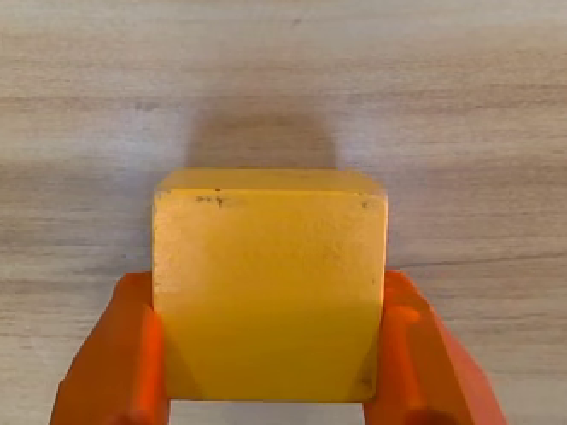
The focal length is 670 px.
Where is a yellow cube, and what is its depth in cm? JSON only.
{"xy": [267, 255], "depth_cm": 11.7}
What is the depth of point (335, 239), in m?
0.117
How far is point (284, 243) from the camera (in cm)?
11.7
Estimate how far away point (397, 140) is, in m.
0.161
